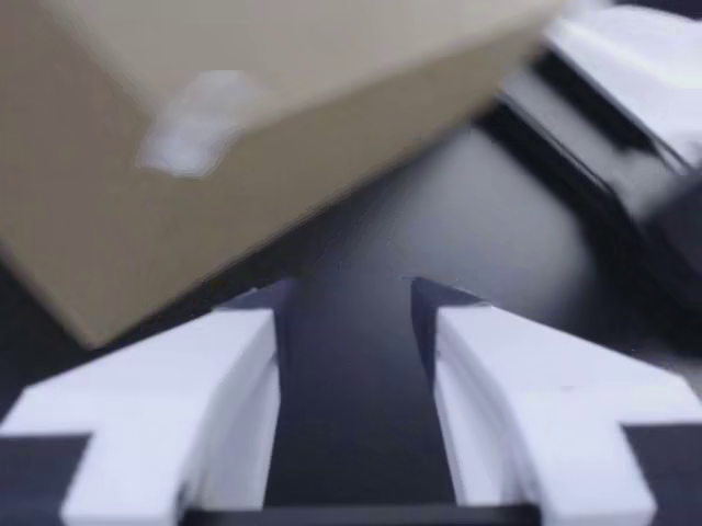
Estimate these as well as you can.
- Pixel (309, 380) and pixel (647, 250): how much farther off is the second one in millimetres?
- about 210 mm
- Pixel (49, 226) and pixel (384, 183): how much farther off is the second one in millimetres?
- about 191 mm
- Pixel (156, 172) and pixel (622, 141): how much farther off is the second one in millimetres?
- about 477 mm
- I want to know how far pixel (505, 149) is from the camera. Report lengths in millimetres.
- about 564 mm
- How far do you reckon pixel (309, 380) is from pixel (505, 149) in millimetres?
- about 306 mm
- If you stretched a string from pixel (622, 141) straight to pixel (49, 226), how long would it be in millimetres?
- about 576 mm
